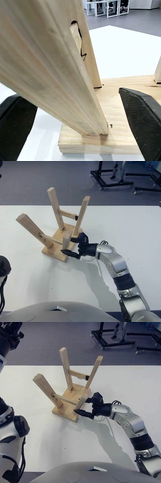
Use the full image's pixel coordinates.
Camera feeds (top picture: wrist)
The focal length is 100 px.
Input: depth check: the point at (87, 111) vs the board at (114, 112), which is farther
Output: I'd go with the board at (114, 112).
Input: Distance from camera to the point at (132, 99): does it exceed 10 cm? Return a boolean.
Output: false
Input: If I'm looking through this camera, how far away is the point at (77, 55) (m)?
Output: It's roughly 0.05 m from the lens.
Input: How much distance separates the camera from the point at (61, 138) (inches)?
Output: It's roughly 6 in from the lens.
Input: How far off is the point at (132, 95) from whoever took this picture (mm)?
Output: Depth: 77 mm.
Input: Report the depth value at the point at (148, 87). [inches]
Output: 8 in from the camera.
